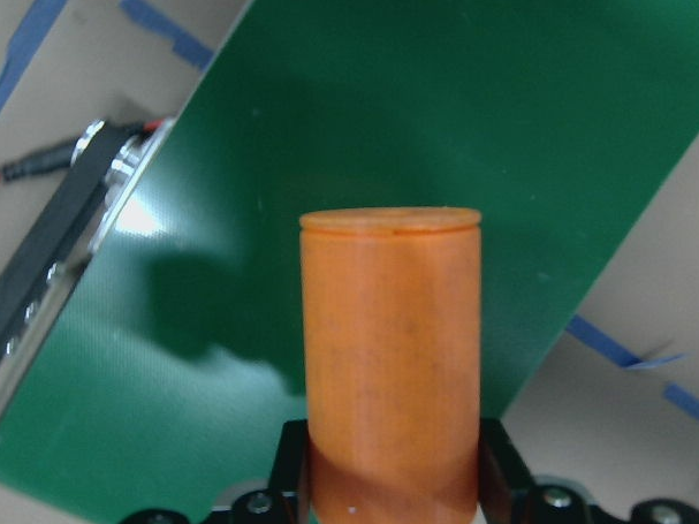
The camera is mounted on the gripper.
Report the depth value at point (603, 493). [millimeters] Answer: Around 306mm
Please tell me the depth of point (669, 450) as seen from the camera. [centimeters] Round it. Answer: Around 31cm
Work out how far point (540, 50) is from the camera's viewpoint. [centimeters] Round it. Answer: Around 17cm
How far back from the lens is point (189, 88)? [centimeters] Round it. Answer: Around 23cm
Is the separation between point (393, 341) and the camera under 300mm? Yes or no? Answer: Yes
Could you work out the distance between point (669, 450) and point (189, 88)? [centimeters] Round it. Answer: Around 32cm
